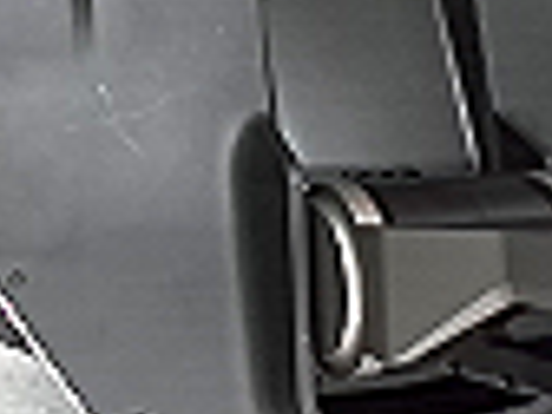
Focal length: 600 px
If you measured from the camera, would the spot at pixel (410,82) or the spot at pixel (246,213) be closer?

spot at pixel (246,213)

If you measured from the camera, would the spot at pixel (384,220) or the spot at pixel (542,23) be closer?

spot at pixel (384,220)

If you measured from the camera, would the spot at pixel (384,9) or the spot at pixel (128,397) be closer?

spot at pixel (128,397)

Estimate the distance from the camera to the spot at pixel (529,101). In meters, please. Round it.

0.52

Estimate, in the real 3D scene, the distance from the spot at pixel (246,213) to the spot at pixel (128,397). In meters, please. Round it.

0.14

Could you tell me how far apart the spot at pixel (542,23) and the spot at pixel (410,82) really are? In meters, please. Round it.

0.13

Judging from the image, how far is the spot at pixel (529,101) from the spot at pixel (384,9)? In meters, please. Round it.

0.15

